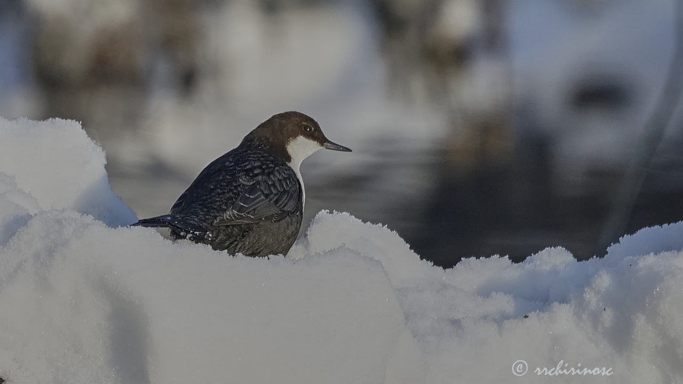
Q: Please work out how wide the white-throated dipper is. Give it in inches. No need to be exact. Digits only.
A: 3
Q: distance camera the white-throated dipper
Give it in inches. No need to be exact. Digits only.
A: 26
